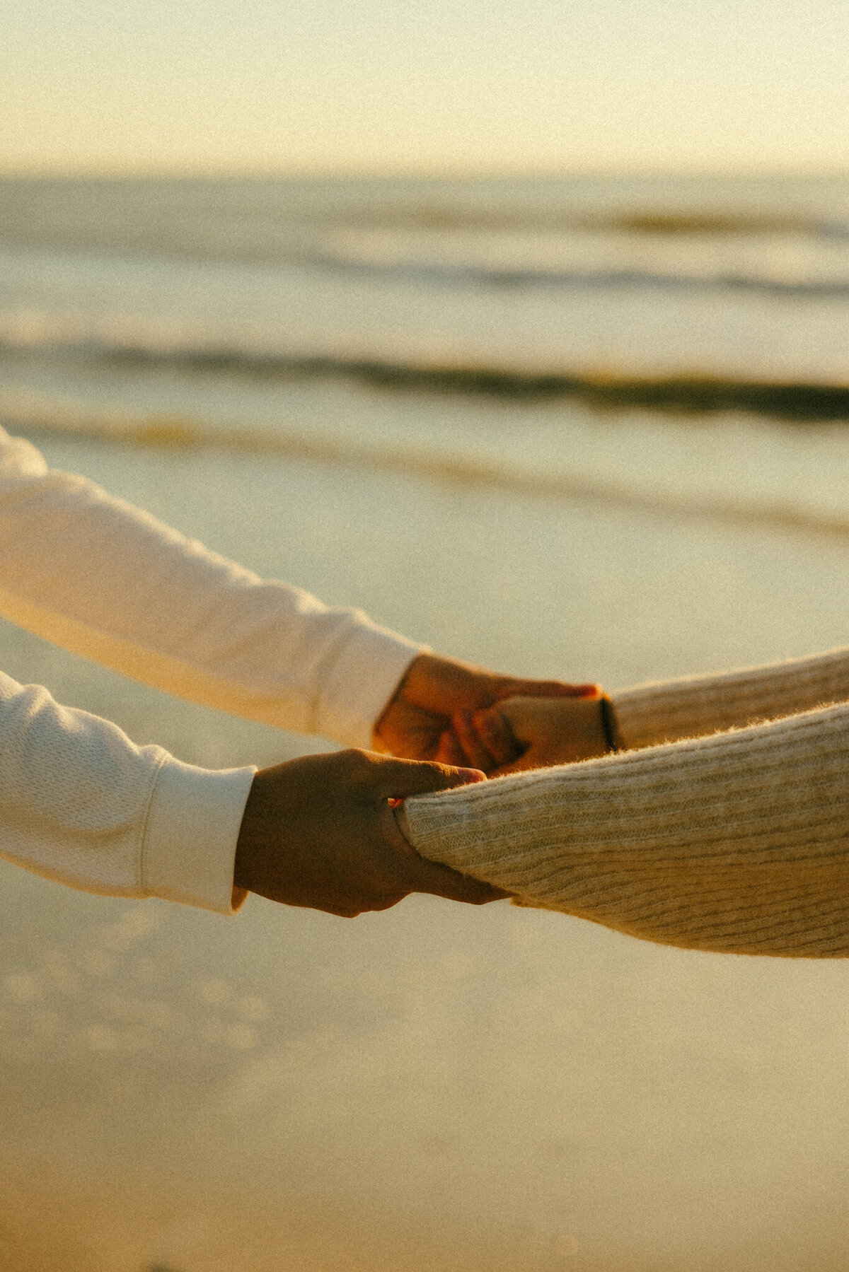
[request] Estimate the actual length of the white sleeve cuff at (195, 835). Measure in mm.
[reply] 86 millimeters
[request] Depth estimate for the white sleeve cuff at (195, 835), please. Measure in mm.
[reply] 1190 millimeters
